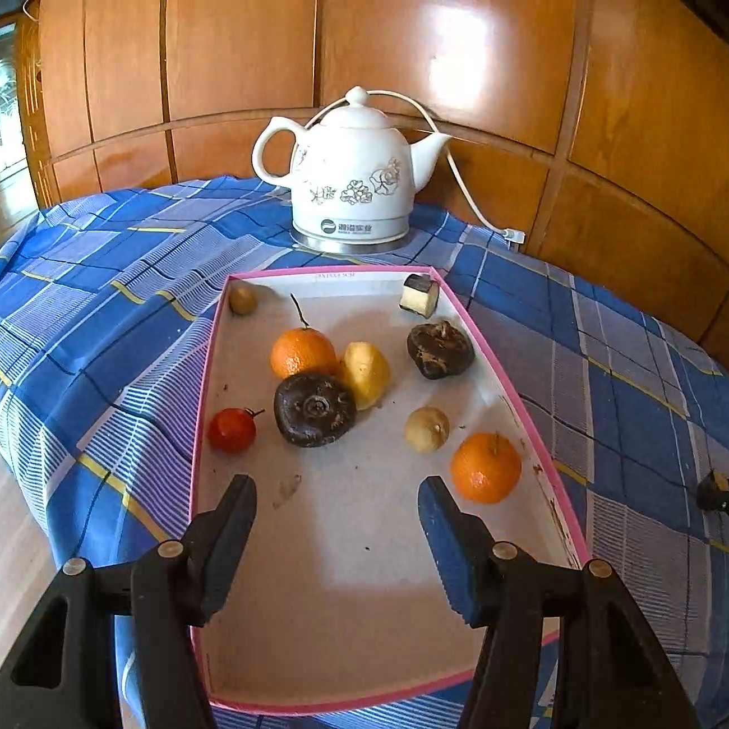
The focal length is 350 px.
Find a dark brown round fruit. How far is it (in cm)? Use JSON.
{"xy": [315, 411], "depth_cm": 18.7}
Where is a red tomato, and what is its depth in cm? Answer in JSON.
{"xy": [231, 429], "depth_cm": 18.1}
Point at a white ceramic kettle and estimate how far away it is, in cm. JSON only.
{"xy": [355, 175], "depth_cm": 30.6}
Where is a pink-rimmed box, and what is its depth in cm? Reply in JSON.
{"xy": [337, 616], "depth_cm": 13.7}
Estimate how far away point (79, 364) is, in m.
0.239
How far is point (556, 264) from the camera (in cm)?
43.9
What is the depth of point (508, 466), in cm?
15.8
